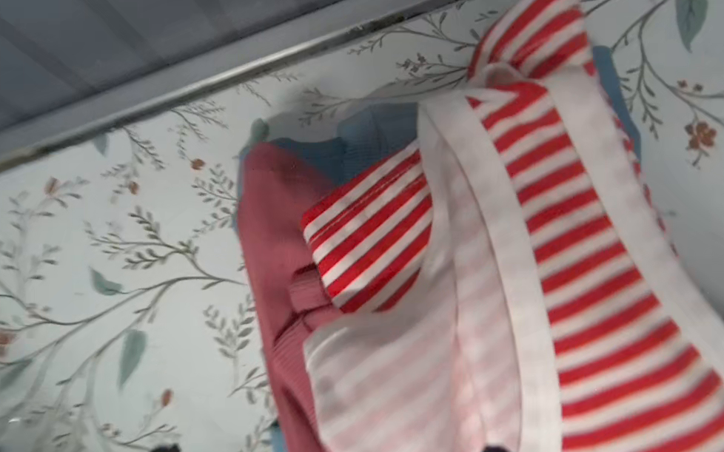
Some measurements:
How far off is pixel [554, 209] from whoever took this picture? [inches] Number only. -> 6.5
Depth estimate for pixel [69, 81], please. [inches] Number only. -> 12.4
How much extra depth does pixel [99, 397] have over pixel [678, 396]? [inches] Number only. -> 4.5
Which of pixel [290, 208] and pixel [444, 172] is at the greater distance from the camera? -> pixel [290, 208]
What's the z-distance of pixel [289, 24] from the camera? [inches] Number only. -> 12.3
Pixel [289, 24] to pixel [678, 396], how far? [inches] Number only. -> 10.6
